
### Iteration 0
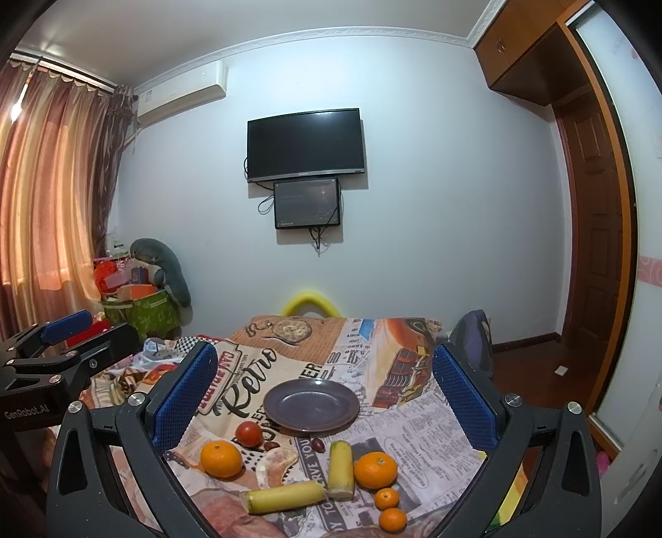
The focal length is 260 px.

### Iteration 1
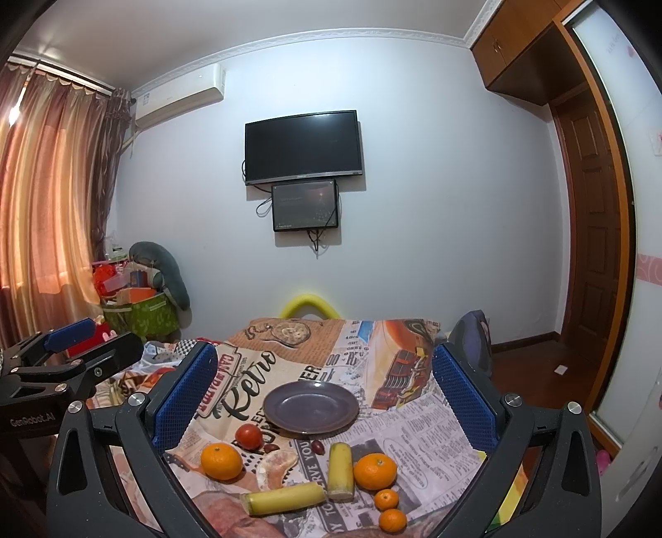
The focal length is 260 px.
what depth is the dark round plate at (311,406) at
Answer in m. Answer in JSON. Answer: {"answer_m": 0.48}
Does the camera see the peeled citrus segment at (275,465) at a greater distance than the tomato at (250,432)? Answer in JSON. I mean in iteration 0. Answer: {"answer": false}
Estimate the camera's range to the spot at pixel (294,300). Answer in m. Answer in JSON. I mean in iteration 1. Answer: {"answer_m": 1.61}
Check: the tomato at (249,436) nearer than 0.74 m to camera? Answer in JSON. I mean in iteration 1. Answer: {"answer": true}
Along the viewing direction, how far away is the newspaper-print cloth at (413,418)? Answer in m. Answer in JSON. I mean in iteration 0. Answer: {"answer_m": 0.41}
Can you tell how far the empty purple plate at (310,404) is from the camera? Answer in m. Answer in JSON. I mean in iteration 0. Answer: {"answer_m": 0.49}
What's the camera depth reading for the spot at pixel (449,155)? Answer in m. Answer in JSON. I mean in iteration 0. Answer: {"answer_m": 1.40}
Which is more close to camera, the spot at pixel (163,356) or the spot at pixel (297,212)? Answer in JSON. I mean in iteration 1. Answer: {"answer": "spot at pixel (163,356)"}
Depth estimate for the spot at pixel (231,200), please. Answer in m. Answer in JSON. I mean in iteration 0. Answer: {"answer_m": 1.57}
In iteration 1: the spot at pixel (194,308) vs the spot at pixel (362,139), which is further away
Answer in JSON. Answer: {"answer": "spot at pixel (194,308)"}
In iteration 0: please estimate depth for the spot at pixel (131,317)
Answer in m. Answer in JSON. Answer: {"answer_m": 1.27}
